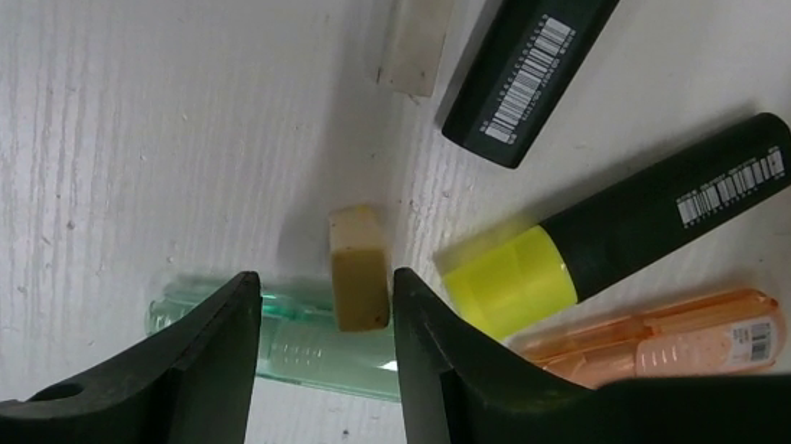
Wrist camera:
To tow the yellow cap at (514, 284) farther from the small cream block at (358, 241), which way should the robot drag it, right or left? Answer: right
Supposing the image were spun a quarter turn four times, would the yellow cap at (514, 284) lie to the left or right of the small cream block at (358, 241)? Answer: right
